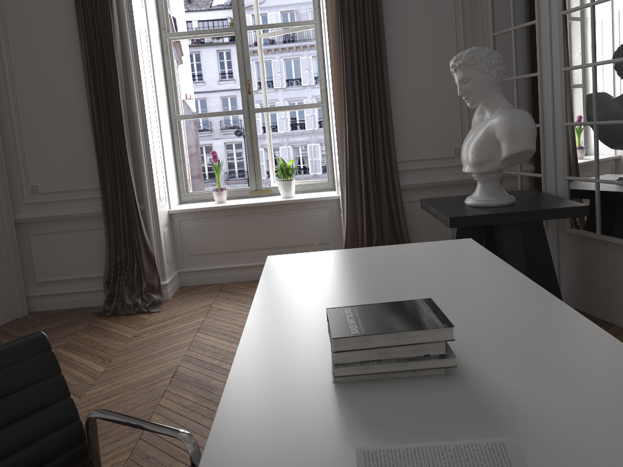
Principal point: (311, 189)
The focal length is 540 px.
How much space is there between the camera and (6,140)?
426 cm

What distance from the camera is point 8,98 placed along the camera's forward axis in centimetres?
422

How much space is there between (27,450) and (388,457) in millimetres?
717

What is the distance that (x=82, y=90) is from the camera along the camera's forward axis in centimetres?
421

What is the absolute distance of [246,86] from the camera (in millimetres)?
4867

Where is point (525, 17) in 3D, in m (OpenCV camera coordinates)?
(1.41, -1.14, 3.56)

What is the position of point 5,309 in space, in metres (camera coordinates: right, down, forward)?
(-2.36, 0.92, 4.14)

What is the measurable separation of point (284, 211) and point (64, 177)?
70.9 inches

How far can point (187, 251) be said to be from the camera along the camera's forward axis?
4721 mm

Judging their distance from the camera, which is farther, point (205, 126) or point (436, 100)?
point (205, 126)

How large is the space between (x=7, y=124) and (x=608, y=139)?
4.25 metres

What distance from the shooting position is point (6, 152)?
14.0ft

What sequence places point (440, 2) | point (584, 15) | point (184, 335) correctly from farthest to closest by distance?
point (440, 2)
point (184, 335)
point (584, 15)

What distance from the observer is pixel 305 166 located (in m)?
7.84

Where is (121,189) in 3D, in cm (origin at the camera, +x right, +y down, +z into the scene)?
(-148, 0, 419)

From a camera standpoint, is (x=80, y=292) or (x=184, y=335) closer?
(x=184, y=335)

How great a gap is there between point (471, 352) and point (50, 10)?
4149 mm

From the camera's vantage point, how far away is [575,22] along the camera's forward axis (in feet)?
10.3

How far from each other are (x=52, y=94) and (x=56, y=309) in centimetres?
173

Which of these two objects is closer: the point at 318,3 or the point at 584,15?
the point at 584,15

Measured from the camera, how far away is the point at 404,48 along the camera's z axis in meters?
4.19

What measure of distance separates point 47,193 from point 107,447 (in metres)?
2.58

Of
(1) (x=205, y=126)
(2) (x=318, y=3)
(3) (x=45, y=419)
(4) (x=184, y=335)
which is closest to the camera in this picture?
(3) (x=45, y=419)
